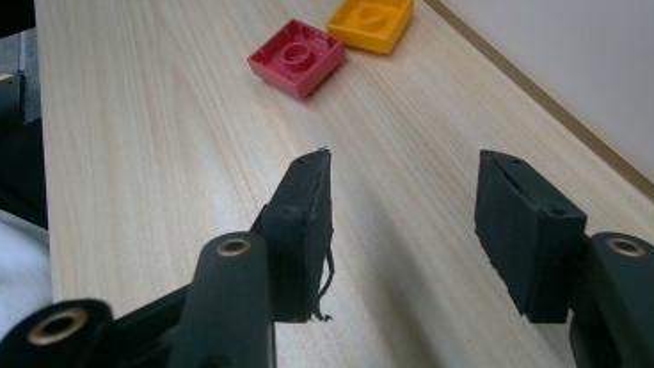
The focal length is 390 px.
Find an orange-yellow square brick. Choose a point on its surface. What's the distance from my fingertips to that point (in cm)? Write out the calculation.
Where the fingertips would meet: at (401, 176), depth ≈ 11.2 cm
Orange-yellow square brick: at (370, 18), depth ≈ 18.9 cm
Forward = object depth - fingertip depth = 18.9 - 11.2 = 7.7 cm
Right of the fingertips ≈ -0.9 cm
Down from the fingertips ≈ -7.3 cm
Straight-line distance = sqrt(forward^2 + right^2 + down^2) = sqrt(7.7^2 + (-0.9)^2 + (-7.3)^2) = 10.6 cm
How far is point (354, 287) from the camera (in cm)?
12.8
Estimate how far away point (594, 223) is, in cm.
13.0
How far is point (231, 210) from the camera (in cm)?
14.9
